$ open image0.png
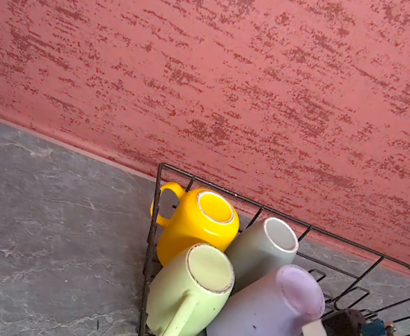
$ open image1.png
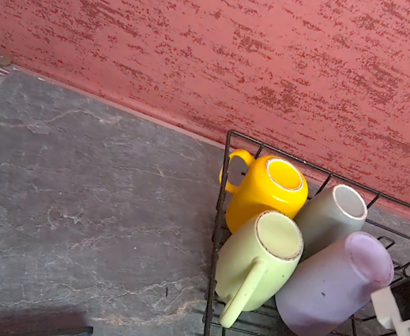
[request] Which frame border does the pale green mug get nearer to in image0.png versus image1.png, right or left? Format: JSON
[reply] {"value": "left"}
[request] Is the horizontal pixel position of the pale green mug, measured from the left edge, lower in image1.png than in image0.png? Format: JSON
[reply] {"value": "no"}
